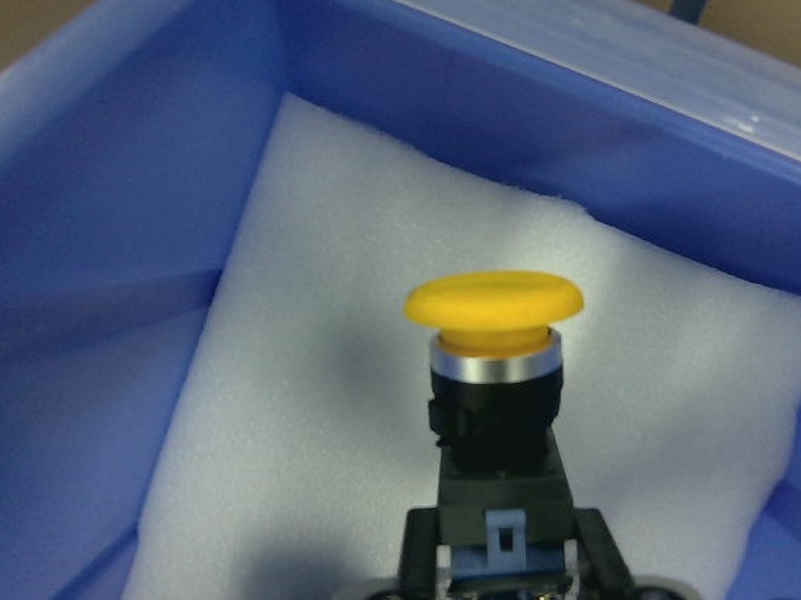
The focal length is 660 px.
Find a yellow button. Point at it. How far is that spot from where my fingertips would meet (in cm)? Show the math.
Where the fingertips would meet: at (503, 548), depth ≈ 16.0 cm
Yellow button: at (485, 312), depth ≈ 13.5 cm
Forward = object depth - fingertip depth = 13.5 - 16.0 = -2.5 cm
Right of the fingertips ≈ -0.6 cm
Down from the fingertips ≈ -5.8 cm
Straight-line distance = sqrt(forward^2 + right^2 + down^2) = sqrt((-2.5)^2 + (-0.6)^2 + (-5.8)^2) = 6.3 cm
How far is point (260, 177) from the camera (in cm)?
18.4
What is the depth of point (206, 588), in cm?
19.9
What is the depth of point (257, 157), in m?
0.181
